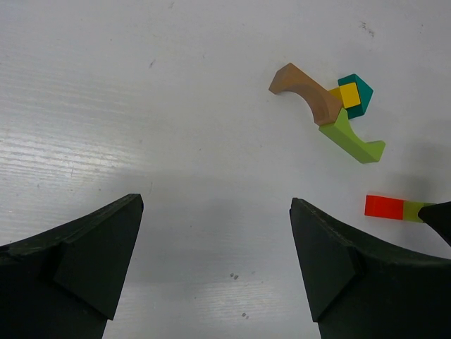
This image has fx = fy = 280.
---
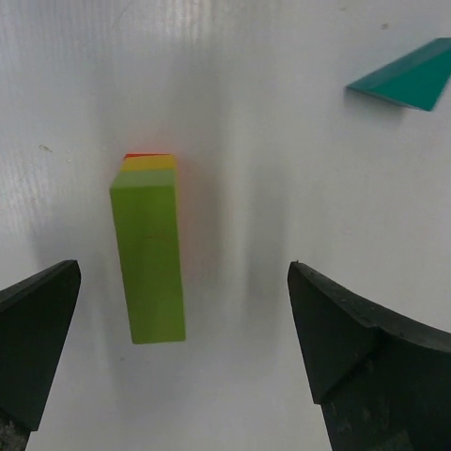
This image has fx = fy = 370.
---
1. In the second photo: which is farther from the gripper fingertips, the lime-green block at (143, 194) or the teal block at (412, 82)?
teal block
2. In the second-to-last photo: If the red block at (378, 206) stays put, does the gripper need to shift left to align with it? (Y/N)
N
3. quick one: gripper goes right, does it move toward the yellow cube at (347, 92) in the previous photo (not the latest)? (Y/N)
Y
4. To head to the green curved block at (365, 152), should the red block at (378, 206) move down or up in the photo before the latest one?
up
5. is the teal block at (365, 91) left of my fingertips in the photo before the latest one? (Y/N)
N
